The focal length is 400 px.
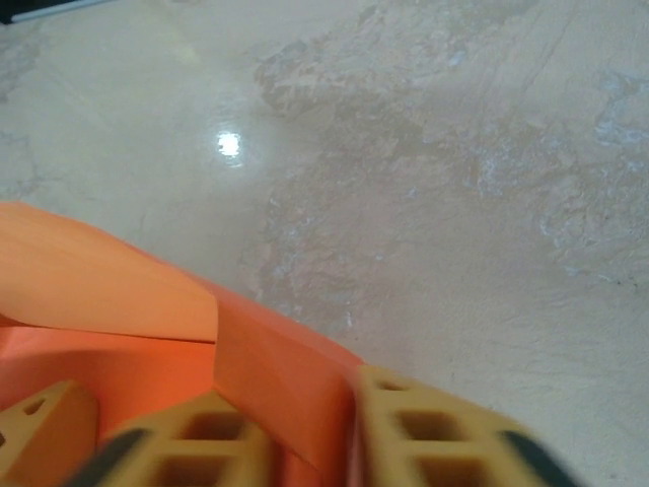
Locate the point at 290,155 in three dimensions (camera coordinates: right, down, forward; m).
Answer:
(-0.026, -0.069, 0.326)

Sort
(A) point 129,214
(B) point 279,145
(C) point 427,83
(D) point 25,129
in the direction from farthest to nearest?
(D) point 25,129 > (A) point 129,214 > (B) point 279,145 > (C) point 427,83

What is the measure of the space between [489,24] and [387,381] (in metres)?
0.323

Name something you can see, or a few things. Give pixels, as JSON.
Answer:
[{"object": "paper", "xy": [274, 365]}]

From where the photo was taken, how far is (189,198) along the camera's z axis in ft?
1.131

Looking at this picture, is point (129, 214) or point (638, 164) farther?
point (129, 214)

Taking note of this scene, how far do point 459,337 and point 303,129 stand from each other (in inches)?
7.92

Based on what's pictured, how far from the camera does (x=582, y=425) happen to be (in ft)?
0.681

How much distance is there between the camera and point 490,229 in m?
0.256

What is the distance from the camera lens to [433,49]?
317 millimetres

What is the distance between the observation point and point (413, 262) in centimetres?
26.5

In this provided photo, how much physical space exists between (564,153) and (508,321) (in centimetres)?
11.7

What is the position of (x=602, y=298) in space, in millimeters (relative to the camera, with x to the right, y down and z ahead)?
(159, 33, 224)

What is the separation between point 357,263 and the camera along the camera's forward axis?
27.7 centimetres

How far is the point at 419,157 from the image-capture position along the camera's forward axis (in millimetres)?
289

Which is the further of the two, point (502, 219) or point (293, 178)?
point (293, 178)

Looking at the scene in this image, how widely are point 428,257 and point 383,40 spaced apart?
0.196 meters

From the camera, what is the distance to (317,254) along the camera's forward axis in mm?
288
